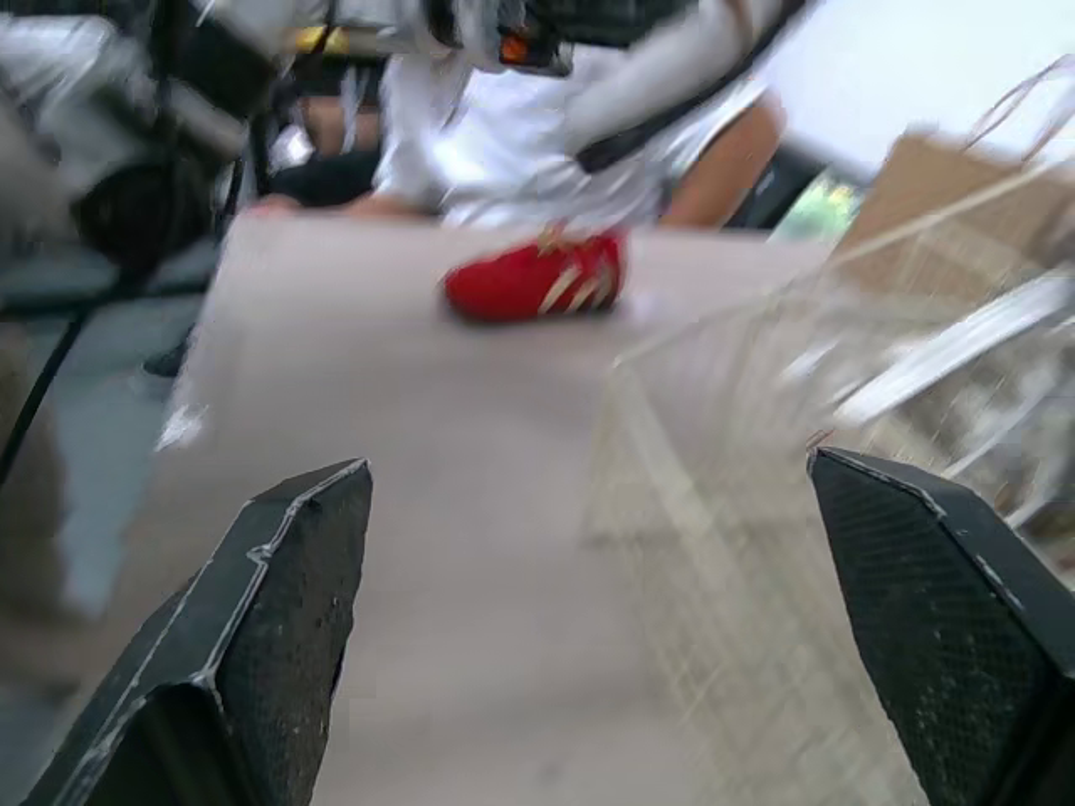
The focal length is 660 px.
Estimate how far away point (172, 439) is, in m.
0.373
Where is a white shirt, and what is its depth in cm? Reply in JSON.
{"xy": [476, 155], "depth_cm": 85.5}
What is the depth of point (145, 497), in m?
0.338
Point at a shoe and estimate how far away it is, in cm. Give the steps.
Location: (555, 276)
Endpoints: (443, 287), (621, 265)
Apparent span = √((621 - 443)² + (287 - 265)²) = 179 px
True span ≈ 14.3 cm
Depth = focal length · true span / apparent span = 660 · 14.3 / 179 = 52.7 cm
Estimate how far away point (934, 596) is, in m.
0.071
